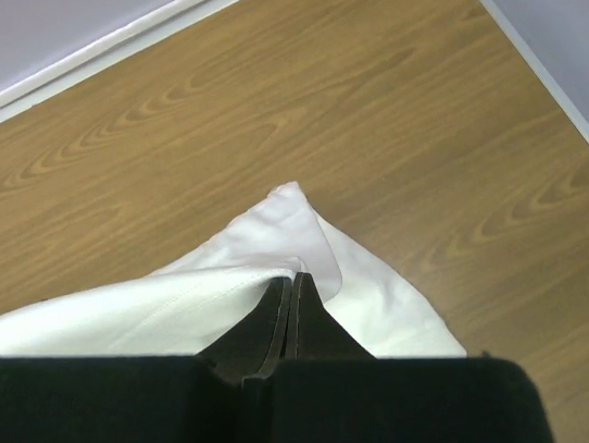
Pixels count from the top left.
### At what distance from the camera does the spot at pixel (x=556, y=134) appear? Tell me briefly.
The spot at pixel (x=556, y=134) sits 32.6 cm from the camera.

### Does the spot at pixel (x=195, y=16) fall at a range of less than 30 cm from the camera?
No

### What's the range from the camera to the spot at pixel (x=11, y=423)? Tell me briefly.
The depth of the spot at pixel (x=11, y=423) is 3.2 cm.

